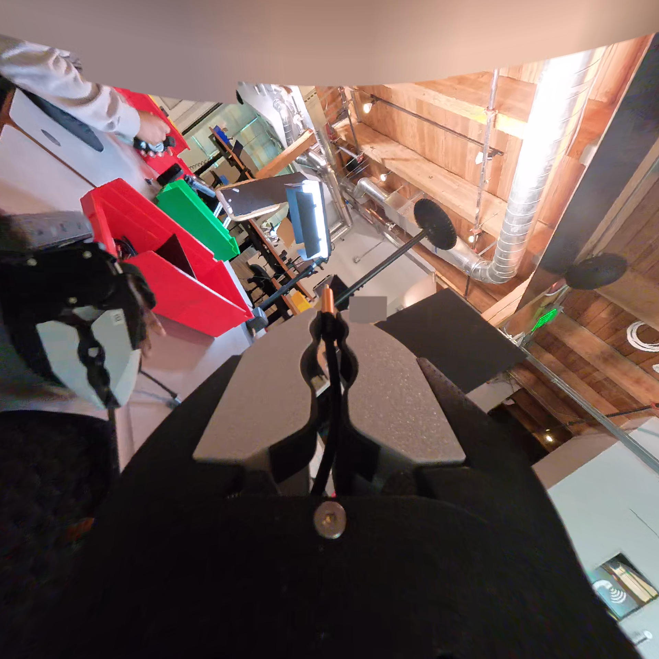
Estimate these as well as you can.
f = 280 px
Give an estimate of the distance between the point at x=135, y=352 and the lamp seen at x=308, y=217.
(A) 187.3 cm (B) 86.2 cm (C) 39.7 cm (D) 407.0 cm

(B)

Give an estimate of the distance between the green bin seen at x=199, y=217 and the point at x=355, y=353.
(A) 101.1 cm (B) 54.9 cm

(A)

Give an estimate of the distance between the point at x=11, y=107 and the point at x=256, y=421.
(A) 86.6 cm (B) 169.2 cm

(A)

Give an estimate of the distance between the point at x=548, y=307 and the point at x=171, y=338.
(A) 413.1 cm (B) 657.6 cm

(A)

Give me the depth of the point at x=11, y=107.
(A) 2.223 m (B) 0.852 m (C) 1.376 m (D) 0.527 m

(D)

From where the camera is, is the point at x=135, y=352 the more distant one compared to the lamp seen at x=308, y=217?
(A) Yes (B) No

(B)

